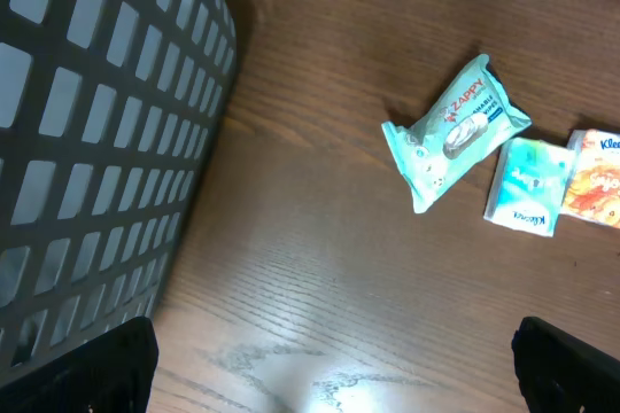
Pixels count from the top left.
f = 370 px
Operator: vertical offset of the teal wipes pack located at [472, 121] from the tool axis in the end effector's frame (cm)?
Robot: up 0.4 cm
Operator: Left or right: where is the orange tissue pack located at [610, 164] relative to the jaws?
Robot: right
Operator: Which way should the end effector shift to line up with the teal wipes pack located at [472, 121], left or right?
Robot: right
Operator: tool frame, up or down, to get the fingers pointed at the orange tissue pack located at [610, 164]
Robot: down
